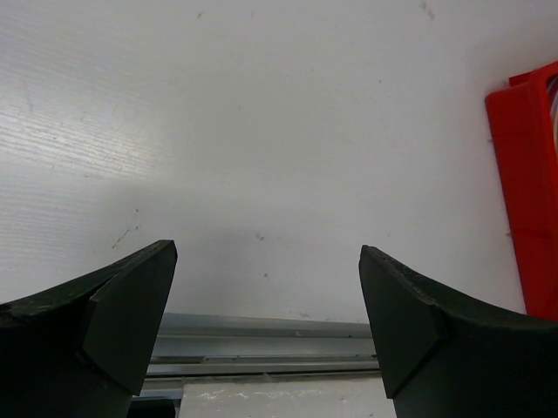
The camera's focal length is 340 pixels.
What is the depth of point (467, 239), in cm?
46.3
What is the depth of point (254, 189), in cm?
33.4
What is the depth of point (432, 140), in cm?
42.2
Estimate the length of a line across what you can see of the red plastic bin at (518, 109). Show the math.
Real size ≈ 30.3 cm
Edges: (521, 75), (521, 285)
Size in pixels = 285 - 75 = 210 px
